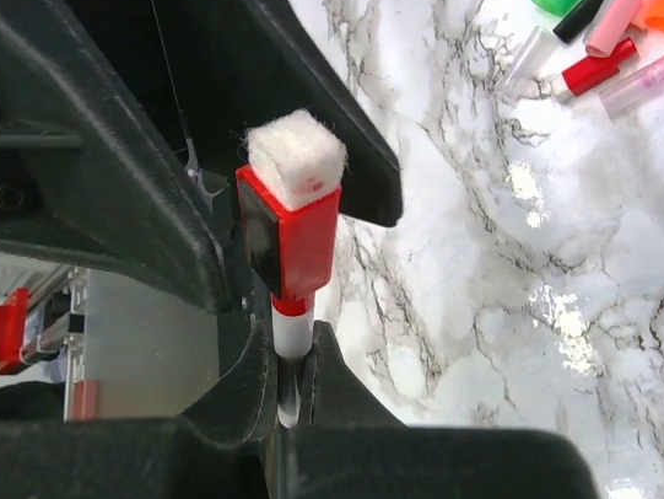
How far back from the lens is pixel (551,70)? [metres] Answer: 0.284
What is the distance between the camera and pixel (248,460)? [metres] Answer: 0.051
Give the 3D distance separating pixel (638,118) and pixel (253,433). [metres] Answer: 0.259
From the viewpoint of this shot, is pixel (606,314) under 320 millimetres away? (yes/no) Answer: Yes
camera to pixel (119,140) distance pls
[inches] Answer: 2.8
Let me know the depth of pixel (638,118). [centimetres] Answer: 24.6
